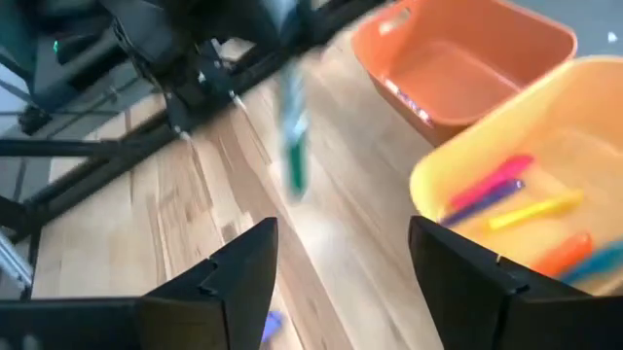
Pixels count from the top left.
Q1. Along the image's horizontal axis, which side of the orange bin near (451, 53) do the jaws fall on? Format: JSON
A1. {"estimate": "left"}

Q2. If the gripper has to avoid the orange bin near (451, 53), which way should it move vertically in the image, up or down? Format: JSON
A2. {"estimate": "down"}

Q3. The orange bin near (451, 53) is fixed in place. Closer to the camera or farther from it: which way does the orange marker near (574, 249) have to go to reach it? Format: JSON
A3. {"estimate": "farther"}

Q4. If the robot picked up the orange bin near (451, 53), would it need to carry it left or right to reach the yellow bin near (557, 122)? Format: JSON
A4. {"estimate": "right"}

